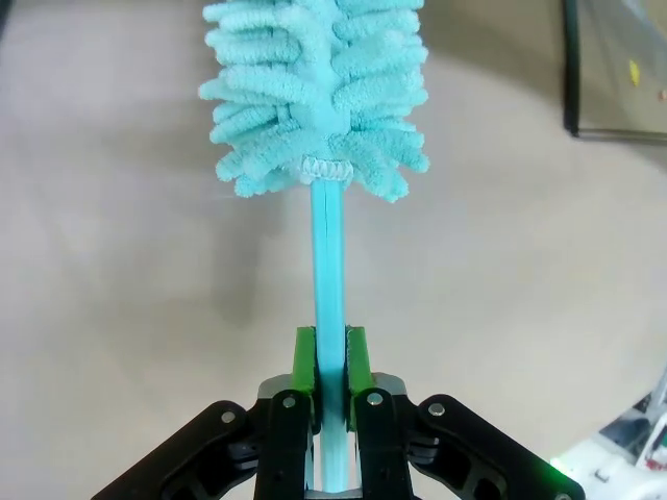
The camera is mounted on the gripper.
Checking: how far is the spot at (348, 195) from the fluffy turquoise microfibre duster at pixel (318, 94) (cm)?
10.3
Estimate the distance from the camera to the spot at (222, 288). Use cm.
18.9
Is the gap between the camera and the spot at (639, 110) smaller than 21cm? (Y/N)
N
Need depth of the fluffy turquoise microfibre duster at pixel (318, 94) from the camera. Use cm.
10.2
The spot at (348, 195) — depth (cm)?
20.3
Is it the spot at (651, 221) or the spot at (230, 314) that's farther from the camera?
spot at (651, 221)
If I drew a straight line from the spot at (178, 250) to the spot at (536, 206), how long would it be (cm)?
25.1
